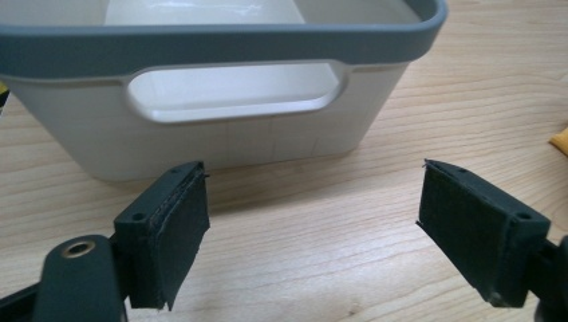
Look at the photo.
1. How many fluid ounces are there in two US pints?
Two US pints are 32 US fluid ounces.
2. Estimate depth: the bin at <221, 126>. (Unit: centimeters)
13.3 centimetres.
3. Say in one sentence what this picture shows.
A white bin with a grey-blue rim sits on a light wood-grain surface, with two black gripper fingers in the foreground.
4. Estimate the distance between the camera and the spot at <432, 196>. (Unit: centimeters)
9.2 centimetres.
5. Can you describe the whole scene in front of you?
My two black gripper fingers are open above a pale wooden-looking surface. Behind them is a white plastic bin with a grey-blue rim and a handle slot in its side. A bit of something orange-yellow is partly visible at the right edge.
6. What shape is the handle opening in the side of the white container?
A wide rounded rectangle
